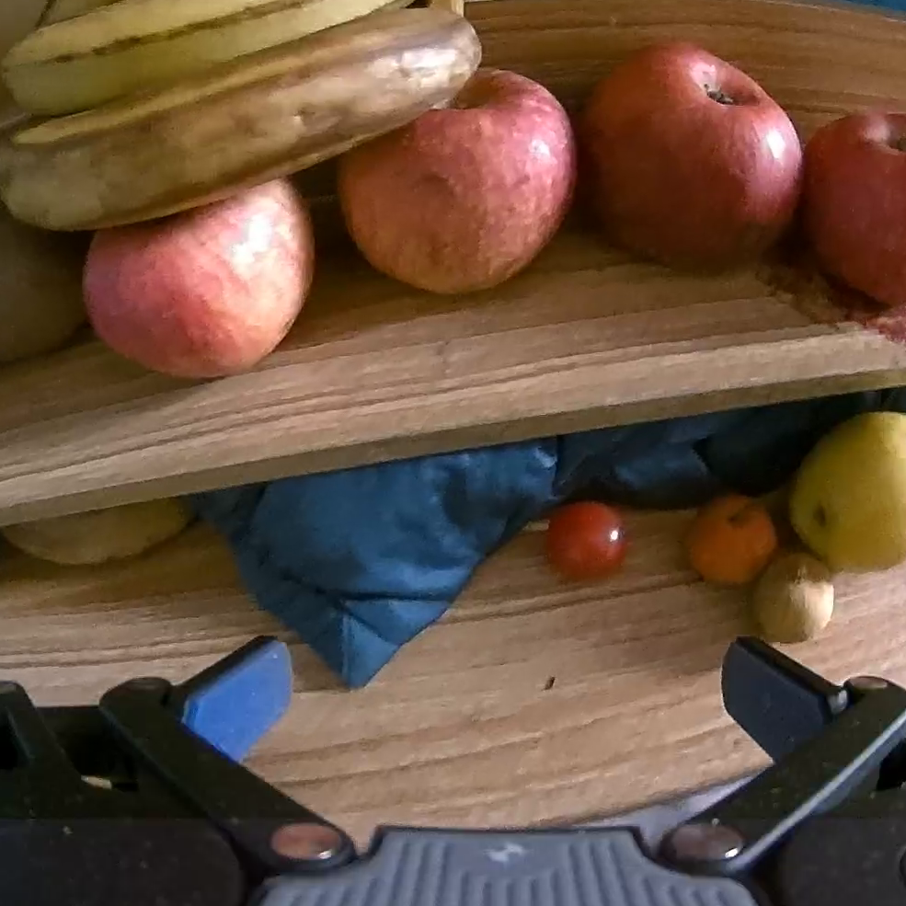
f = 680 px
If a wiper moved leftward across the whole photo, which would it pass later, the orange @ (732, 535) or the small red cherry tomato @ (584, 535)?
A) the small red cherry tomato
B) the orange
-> A) the small red cherry tomato
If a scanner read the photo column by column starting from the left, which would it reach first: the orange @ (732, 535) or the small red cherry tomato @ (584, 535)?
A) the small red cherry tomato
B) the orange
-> A) the small red cherry tomato
